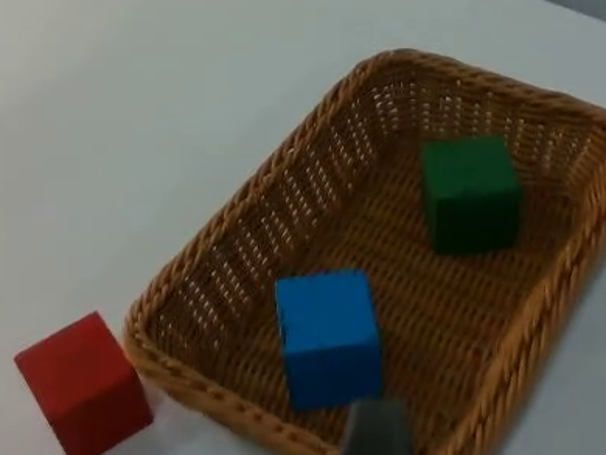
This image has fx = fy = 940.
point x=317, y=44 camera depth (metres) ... 0.745
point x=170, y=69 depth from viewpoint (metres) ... 0.740
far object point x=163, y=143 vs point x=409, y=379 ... point x=163, y=143
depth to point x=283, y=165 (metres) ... 0.561
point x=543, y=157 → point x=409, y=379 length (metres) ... 0.178
